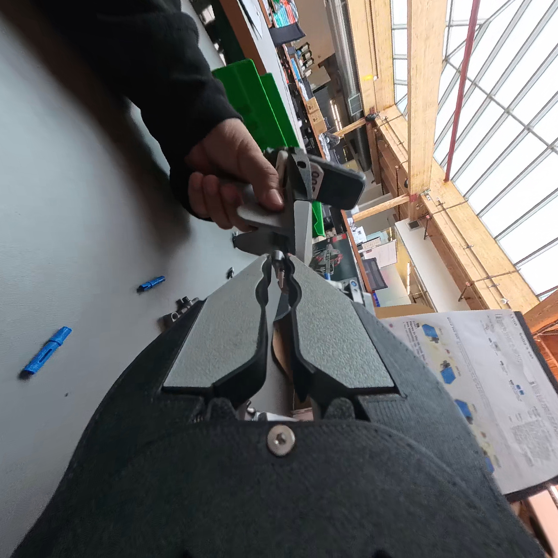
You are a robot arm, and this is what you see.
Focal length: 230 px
Depth estimate for the spot at <292, 207>, please. Answer in cm. Digits only. Answer: 18.3
Can you estimate how far the printed sheet seen at <471, 386> is from the spot at <402, 325>? Answer in cm. Digits only. Answer: 14.8
Which sits closer to the camera, the printed sheet seen at <471, 386> or the spot at <130, 0>, in this frame? Answer: spot at <130, 0>
Depth reading at the spot at <37, 101>? Answer in cm. Digits only. Answer: 14.8
Measure the spot at <14, 274> to the spot at <37, 101>, straight line. Answer in cm. Digits only. Answer: 11.8
